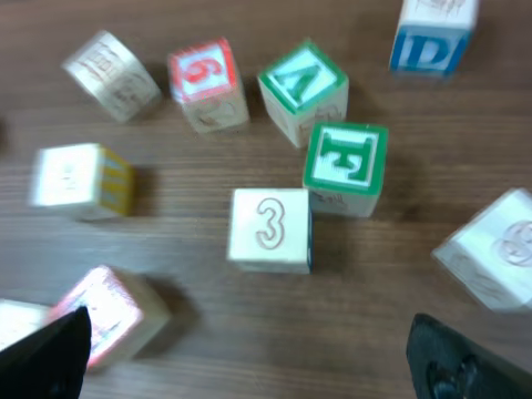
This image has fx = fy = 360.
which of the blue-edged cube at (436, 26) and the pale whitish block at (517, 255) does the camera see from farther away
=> blue-edged cube
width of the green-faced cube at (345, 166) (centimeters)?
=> 3.0
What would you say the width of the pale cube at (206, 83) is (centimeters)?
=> 3.3
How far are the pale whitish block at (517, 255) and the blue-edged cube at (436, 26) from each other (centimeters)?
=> 10.2
